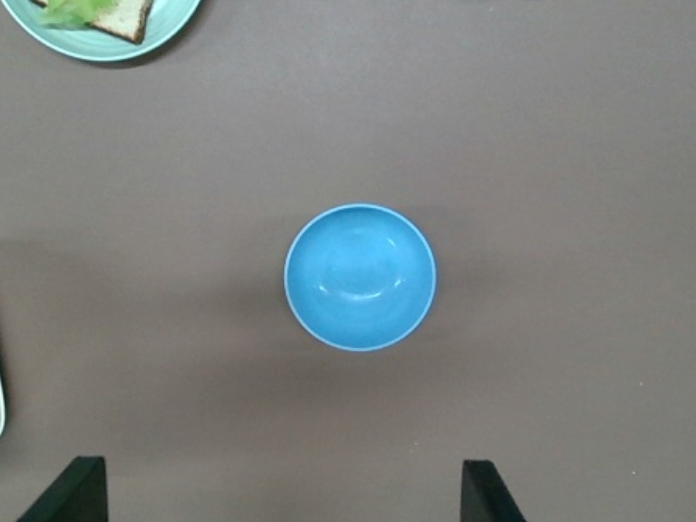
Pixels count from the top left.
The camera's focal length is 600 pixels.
- more distant: the surface at (468, 493) or the surface at (535, 283): surface at (535, 283)
- the surface at (496, 201) camera range (cm): 57.6
- the surface at (69, 370) z distance from camera (cm): 59.8
- depth to the surface at (370, 76) (cm): 55.0
- dist the surface at (370, 76) to the surface at (468, 493) (cm): 46.4
- distance from camera to the surface at (323, 490) (cm): 63.1
